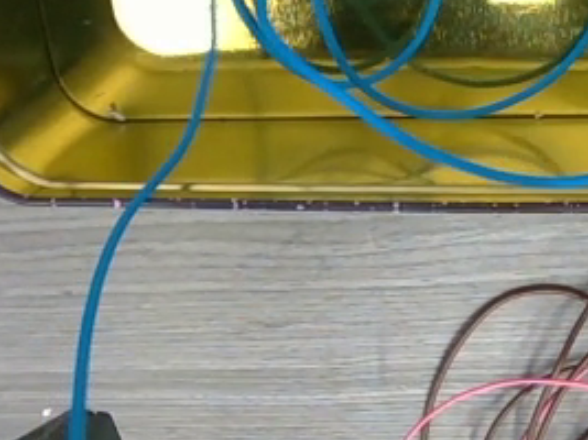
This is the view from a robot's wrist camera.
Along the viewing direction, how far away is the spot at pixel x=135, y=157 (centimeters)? Roughly 18.3 cm from the viewpoint.
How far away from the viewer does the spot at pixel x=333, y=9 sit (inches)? Roughly 7.8 in from the viewpoint.
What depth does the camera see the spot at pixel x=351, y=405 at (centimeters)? Roughly 24.6 cm from the viewpoint.
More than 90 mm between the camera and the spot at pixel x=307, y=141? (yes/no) Yes.
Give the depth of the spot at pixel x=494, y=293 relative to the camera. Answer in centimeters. 22.4 cm, roughly.
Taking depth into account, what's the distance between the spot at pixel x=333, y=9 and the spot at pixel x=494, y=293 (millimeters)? Just about 83 mm.
